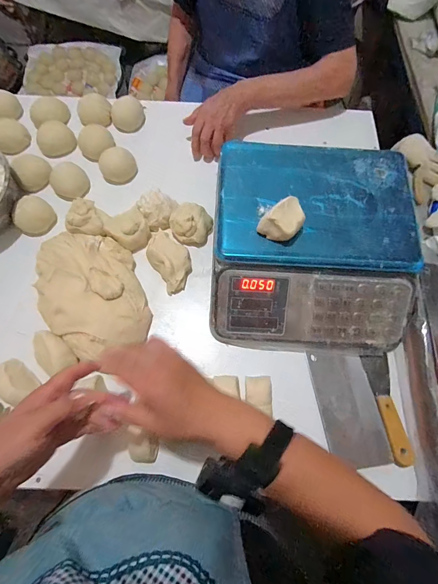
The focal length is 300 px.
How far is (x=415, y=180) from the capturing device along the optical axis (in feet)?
1.77

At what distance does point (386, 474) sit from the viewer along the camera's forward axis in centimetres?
49.9

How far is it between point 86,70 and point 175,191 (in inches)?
55.66

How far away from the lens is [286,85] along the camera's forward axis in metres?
0.65

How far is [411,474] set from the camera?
1.563 ft

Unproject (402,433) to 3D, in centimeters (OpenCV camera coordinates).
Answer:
(29.0, 22.2, 47.7)

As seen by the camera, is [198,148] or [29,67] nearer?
[198,148]

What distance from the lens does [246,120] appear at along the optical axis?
0.65 m

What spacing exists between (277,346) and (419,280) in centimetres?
26.1

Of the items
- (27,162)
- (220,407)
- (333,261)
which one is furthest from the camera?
(27,162)

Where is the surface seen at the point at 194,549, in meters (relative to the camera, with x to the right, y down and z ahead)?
(-0.018, 0.193, 0.227)

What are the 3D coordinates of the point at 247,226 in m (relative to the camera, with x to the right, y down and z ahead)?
(0.046, -0.106, 0.489)

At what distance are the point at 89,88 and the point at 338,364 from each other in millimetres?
1926

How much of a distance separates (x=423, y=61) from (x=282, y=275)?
121.2 cm

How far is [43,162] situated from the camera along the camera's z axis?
618 millimetres

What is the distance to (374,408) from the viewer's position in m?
0.49

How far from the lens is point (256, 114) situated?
66.5cm

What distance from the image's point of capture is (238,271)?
0.48m

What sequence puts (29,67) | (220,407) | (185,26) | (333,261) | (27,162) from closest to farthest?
(220,407)
(333,261)
(27,162)
(185,26)
(29,67)

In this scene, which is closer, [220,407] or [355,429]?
[220,407]

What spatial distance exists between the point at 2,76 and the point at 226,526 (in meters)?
2.23

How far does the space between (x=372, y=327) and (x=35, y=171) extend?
2.296ft

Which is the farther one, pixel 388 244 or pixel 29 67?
pixel 29 67
